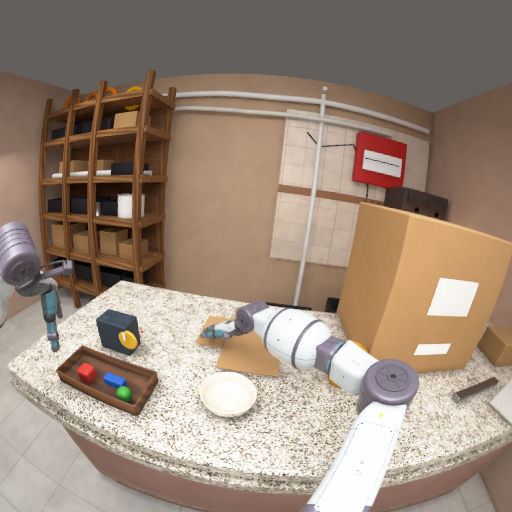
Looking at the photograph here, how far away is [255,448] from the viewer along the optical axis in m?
0.49

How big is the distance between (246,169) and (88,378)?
8.332 feet

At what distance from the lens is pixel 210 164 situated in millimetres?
2677

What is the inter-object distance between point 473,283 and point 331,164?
85.94 inches

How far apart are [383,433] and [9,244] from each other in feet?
2.14

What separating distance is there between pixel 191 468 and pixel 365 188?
2858 mm

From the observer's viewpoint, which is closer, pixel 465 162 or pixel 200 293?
pixel 465 162

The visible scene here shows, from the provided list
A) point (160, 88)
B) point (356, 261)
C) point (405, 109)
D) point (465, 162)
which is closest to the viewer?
point (356, 261)

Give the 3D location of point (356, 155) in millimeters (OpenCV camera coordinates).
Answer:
(1106, -1106, 2361)

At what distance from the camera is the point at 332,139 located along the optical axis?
2419mm

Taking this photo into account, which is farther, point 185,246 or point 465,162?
point 185,246

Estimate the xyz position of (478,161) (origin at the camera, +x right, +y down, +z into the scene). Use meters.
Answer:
(2.114, -0.898, 1.492)

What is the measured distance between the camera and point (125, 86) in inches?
95.90

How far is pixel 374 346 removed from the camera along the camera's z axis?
736mm

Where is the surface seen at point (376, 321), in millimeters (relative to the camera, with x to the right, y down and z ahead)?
(415, 225, 746)

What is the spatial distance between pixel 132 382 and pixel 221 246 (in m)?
2.38

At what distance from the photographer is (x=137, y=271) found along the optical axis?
2264 mm

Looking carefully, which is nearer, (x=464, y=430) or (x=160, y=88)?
(x=464, y=430)

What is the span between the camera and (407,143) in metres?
2.31

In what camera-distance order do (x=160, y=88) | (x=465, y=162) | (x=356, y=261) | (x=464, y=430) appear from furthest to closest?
(x=160, y=88)
(x=465, y=162)
(x=356, y=261)
(x=464, y=430)

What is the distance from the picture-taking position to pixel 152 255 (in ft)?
8.58

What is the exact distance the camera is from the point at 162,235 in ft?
8.89

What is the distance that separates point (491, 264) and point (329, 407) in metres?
0.79
